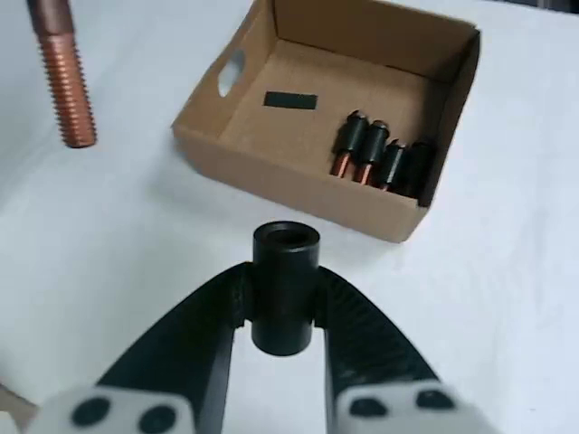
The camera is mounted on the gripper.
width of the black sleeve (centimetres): 2.2
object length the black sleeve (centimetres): 4.5
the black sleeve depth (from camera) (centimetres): 12.4
